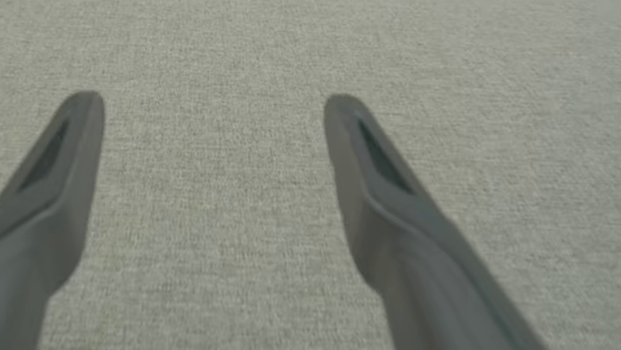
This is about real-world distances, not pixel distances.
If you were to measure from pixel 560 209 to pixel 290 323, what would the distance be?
0.364ft

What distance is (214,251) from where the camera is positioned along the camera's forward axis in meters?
0.19

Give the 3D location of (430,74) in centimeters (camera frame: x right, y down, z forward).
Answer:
(5.6, -4.7, 28.1)

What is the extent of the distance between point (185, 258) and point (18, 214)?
0.11 metres

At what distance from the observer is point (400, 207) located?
0.09 metres

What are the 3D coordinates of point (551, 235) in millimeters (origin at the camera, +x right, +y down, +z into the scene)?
(81, 20, 219)

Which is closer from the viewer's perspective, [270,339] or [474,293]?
[474,293]

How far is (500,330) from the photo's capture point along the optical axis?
0.239 ft

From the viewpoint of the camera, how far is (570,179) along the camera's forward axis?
240mm

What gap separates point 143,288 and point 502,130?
159 millimetres

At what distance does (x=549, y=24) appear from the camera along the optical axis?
33.5 cm

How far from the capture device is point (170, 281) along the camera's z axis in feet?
0.60

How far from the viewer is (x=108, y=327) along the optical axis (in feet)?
0.55

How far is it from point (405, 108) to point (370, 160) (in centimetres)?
17.1

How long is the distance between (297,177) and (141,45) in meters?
0.11

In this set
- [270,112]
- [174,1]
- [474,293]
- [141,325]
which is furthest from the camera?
[174,1]

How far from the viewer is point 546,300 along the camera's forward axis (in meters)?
0.20

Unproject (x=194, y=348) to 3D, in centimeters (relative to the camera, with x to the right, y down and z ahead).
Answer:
(-3.3, 4.7, 16.9)

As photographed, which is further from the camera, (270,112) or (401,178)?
(270,112)

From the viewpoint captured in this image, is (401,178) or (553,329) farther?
(553,329)

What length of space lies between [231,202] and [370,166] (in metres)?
0.12

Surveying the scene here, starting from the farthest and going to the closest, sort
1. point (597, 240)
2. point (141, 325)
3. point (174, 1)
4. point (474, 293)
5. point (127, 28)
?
point (174, 1), point (127, 28), point (597, 240), point (141, 325), point (474, 293)

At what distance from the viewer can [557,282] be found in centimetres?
20.5
